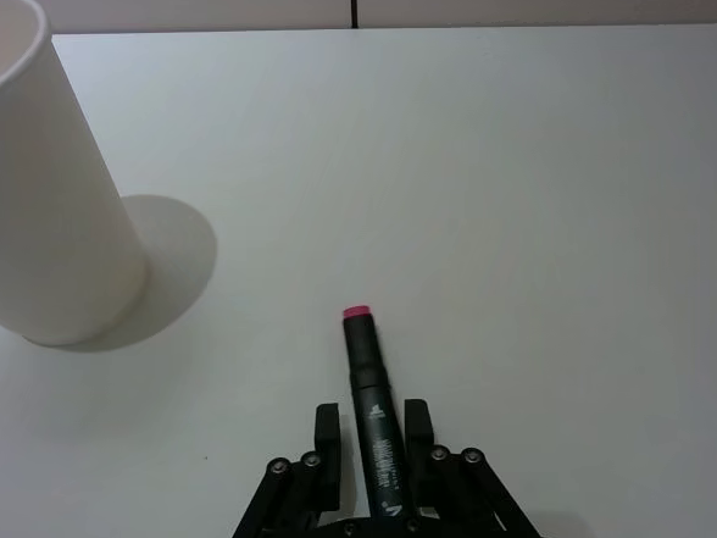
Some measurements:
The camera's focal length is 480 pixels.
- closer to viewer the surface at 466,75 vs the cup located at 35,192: the cup located at 35,192
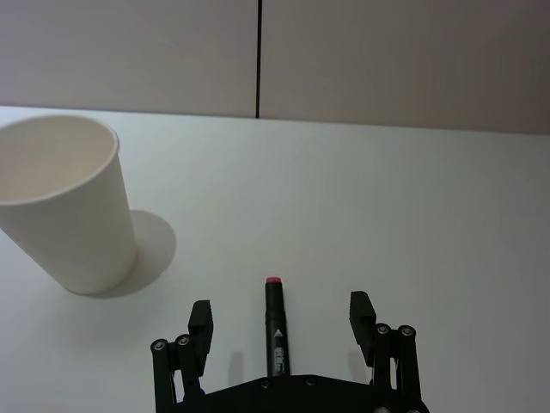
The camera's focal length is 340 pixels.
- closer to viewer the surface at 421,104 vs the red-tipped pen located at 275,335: the red-tipped pen located at 275,335
